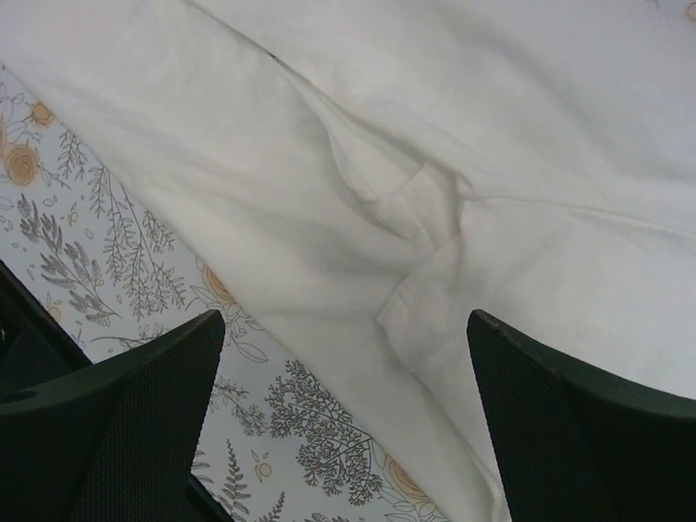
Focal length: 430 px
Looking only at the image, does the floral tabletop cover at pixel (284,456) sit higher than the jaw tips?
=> No.
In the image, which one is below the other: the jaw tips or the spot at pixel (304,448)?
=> The spot at pixel (304,448) appears below the jaw tips in the image.
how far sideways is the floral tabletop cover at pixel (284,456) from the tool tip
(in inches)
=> That's 1.4 in to the left.
